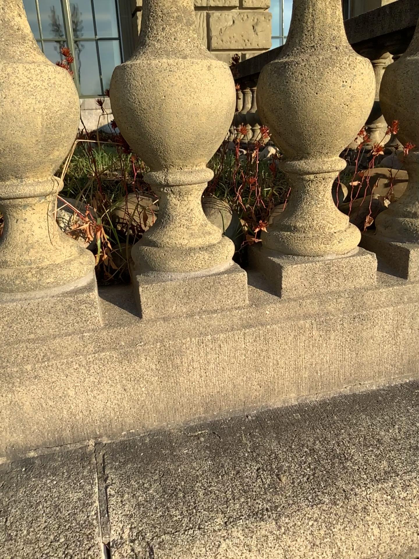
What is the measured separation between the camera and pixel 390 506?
678mm

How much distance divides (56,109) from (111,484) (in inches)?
22.1

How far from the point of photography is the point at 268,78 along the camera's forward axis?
2.58 ft

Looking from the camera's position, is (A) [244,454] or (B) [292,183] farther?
(B) [292,183]

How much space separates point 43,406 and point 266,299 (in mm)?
412

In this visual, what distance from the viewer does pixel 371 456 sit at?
75cm

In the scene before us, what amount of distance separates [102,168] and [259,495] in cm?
68

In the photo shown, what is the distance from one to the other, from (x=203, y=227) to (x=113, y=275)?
0.76 ft

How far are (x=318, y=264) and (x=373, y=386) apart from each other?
27 centimetres

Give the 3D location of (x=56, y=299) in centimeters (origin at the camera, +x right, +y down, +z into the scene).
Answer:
(-24, 4, 74)

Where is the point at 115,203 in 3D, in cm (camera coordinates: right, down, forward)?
(-20, -15, 99)

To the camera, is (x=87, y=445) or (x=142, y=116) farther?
(x=87, y=445)

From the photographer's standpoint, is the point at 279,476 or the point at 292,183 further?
the point at 292,183

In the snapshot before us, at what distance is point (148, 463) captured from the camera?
741mm

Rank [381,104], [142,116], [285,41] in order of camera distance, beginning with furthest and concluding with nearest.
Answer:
[381,104] → [285,41] → [142,116]

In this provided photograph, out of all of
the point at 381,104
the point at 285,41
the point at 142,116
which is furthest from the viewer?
the point at 381,104

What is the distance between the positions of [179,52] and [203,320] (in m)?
0.42

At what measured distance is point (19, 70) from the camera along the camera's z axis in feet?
2.11

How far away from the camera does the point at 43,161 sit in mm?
700

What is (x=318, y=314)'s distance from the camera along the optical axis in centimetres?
84

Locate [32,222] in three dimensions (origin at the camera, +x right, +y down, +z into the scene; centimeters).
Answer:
(-28, -8, 74)

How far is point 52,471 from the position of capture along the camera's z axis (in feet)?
2.37

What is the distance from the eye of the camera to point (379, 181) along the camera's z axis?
102cm
